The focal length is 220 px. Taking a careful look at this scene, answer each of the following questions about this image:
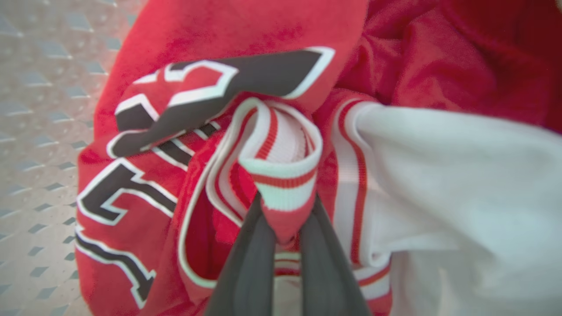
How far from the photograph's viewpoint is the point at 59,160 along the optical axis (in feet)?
0.29

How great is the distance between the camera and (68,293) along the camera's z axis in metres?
0.10

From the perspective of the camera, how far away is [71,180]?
0.10 m

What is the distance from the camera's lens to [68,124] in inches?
3.28

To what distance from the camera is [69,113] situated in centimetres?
8.1

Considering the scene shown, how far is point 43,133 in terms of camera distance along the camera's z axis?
0.08 metres

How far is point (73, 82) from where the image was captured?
0.250 ft

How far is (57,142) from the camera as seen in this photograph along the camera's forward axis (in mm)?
83

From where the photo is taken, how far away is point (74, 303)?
0.337 ft
